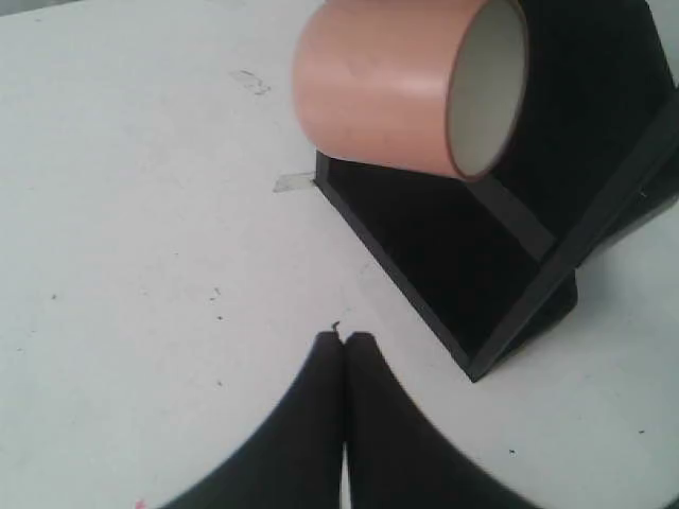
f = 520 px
Question: Which is the more faraway one, the pink mug at 403,85 or the table at 139,212?
Answer: That's the table.

Question: closer to camera: point 100,282 or point 405,110?
Answer: Pretty sure it's point 405,110.

Question: Quick one: depth of point 301,285, in mm?
Answer: It's 418 mm away.

Question: distance camera point 305,328
[mm]
Answer: 396 mm, roughly.

Question: Between the table at 139,212 and the pink mug at 403,85, how far is it, in mm?
Answer: roughly 310 mm

